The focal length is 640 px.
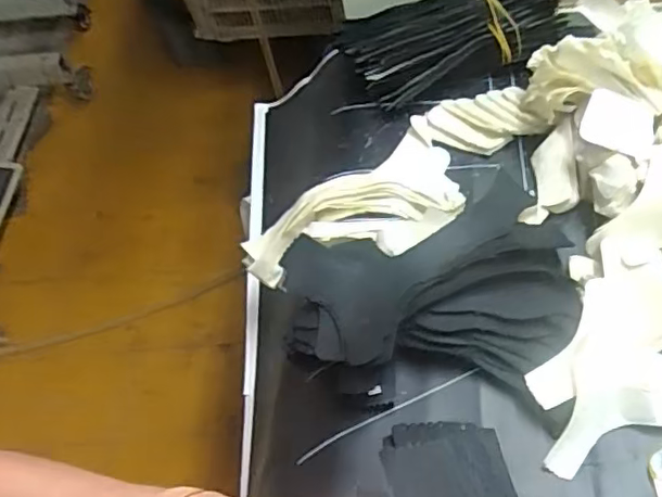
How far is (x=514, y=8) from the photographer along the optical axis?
1.752 ft

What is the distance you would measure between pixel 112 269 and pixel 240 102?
21.59 inches

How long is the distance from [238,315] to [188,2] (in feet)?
2.350

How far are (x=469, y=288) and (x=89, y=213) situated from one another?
1375mm

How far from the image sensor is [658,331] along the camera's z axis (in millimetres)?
370

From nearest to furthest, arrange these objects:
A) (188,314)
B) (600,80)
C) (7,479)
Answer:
(7,479) < (600,80) < (188,314)

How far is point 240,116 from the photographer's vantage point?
1730 mm

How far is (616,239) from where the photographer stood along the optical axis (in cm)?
40.9

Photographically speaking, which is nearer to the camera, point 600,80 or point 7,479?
point 7,479

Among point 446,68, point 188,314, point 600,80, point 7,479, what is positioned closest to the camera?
point 7,479

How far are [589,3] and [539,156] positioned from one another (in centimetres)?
13.1

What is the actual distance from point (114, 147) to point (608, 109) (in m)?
1.536

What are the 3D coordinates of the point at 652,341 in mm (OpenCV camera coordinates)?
(203, 58, 369)

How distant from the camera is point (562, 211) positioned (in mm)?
459

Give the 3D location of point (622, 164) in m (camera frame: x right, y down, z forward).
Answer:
(0.204, -0.058, 0.424)

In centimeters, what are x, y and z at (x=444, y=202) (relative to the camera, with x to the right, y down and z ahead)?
(8.8, -3.3, 47.5)

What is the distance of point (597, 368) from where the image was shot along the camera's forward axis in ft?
1.206

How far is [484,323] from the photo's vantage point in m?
0.399

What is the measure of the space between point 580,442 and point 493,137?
0.864 feet

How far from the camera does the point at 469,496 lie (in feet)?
0.800

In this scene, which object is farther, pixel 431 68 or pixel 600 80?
pixel 431 68

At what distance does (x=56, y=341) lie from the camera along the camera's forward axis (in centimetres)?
139.9
